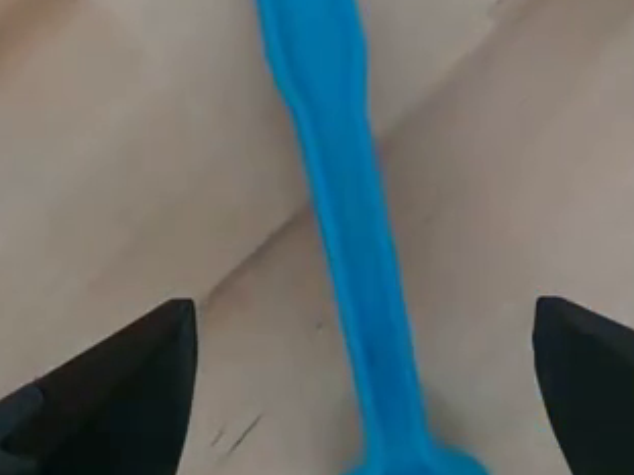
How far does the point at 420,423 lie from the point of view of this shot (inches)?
5.4 inches
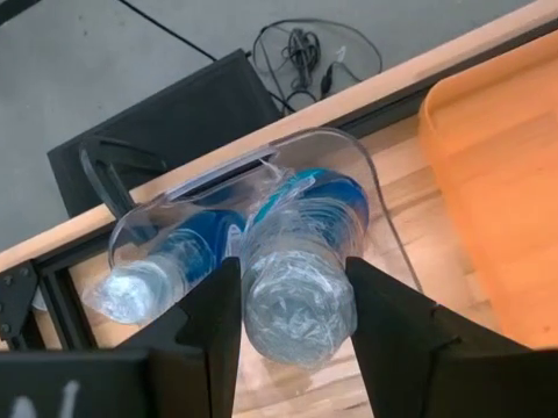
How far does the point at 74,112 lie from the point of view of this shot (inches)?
49.8 inches
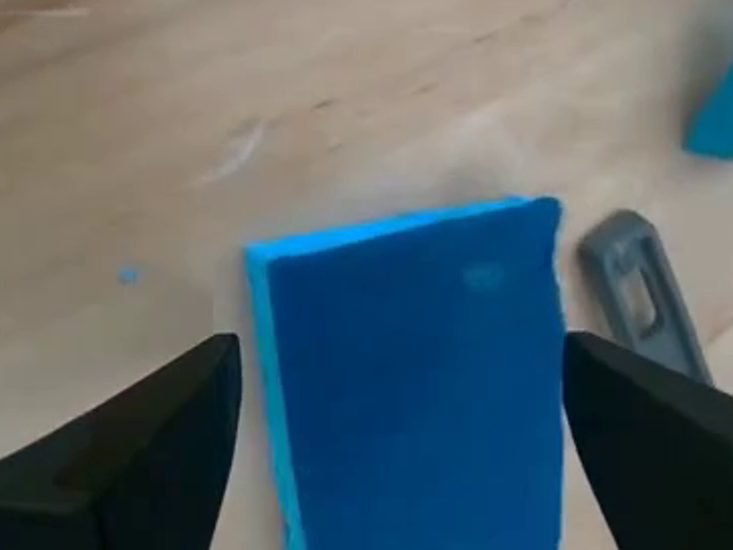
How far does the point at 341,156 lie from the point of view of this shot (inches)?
4.7 inches
